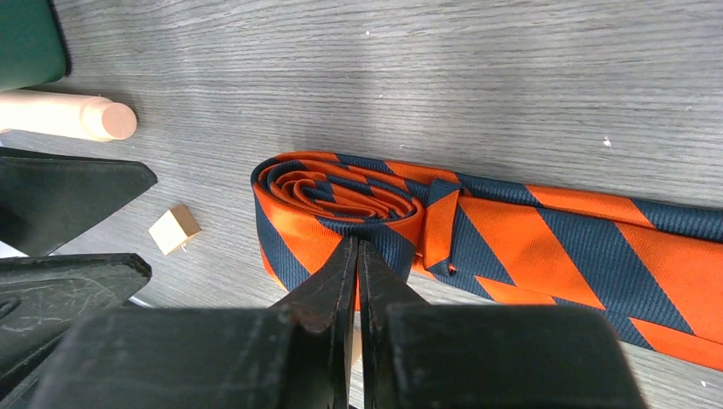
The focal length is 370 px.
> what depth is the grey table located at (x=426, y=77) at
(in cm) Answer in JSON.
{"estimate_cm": 14.7}
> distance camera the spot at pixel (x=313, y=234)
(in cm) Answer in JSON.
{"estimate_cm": 14.2}
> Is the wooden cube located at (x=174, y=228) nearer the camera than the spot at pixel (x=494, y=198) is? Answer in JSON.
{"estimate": false}
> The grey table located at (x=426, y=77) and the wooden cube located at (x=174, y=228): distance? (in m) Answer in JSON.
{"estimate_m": 0.223}
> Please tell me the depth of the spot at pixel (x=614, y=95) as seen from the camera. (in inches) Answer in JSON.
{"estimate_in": 4.7}
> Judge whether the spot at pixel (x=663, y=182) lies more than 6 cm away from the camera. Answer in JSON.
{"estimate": true}
